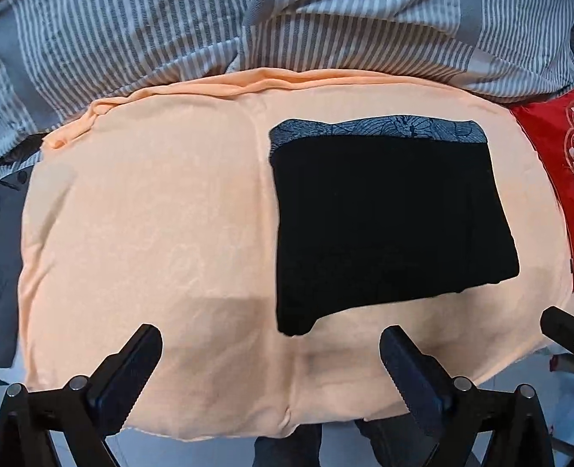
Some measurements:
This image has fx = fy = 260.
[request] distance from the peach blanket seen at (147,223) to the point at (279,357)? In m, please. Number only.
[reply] 0.218
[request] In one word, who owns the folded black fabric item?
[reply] Unknown
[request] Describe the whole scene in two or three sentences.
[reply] A peach cloth is spread out flat, with a folded black fabric item with a dark blue speckled edge lying on it. Blue-grey striped fabric runs along the top, and some red fabric shows at the right. Black gripper parts are visible along the bottom of the view.
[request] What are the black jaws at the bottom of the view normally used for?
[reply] Gripping and picking up objects
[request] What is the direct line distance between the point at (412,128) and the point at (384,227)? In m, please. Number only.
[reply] 0.117
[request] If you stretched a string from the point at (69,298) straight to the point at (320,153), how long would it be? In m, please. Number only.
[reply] 0.350
